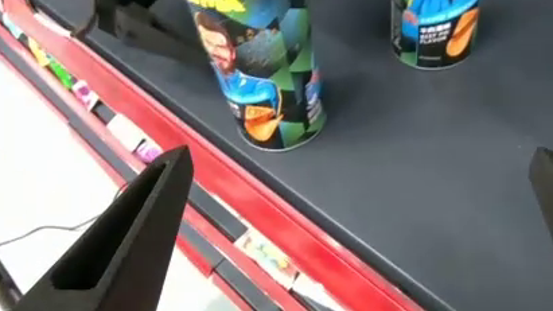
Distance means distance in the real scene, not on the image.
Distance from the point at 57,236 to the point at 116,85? 49.6 inches
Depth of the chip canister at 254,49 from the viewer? 9.3 inches
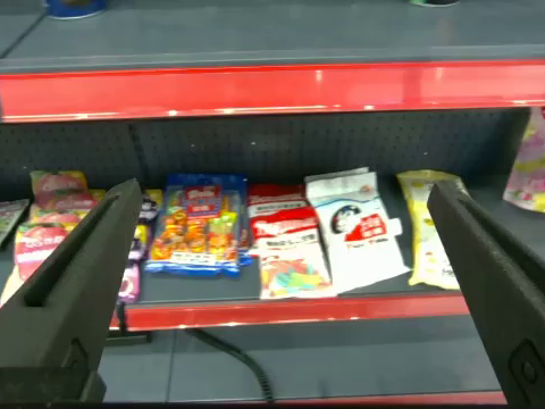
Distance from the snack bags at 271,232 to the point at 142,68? 15.7 inches
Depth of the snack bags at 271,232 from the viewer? 26.2 inches
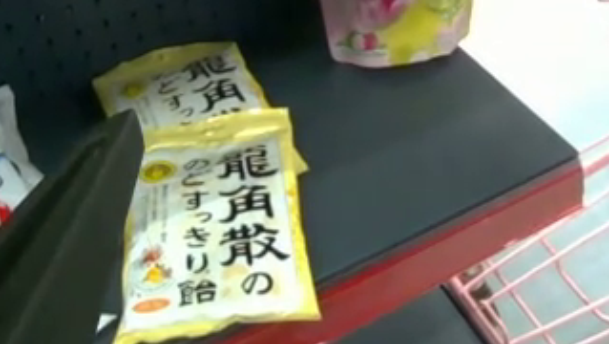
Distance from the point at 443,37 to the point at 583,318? 23.5 inches
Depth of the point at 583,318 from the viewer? 37.3 inches
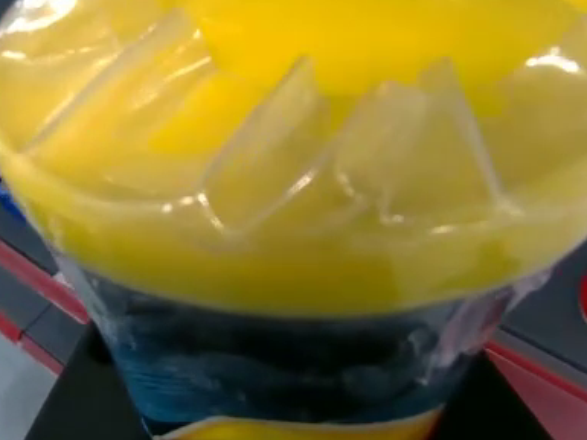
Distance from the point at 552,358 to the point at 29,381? 44.9 inches
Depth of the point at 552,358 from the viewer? 9.6 inches
